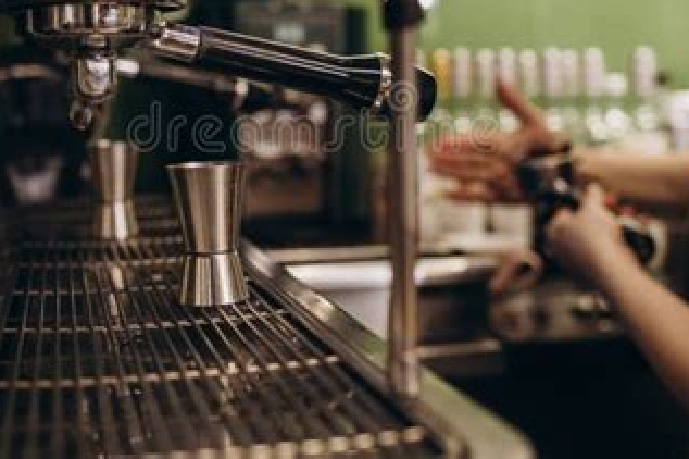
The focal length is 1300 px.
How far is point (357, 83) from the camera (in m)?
0.741
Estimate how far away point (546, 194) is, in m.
1.096
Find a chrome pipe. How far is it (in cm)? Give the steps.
Position in the image: (405, 218)
Endpoints: (405, 27), (405, 397)
Apparent size = 397 - 27 = 370 px
Physical size ≈ 18.5 cm
Distance from the camera = focal length × physical size / apparent size = 1300 × 18.5 / 370 = 65.0 cm
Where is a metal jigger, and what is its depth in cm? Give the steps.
Position in the image: (209, 231)
Endpoints: (205, 164), (214, 305)
Apparent size = √((214 - 205)² + (305 - 164)²) = 141 px
Physical size ≈ 8.4 cm
Distance from the camera = focal length × physical size / apparent size = 1300 × 8.4 / 141 = 77.4 cm
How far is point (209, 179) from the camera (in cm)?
76.6
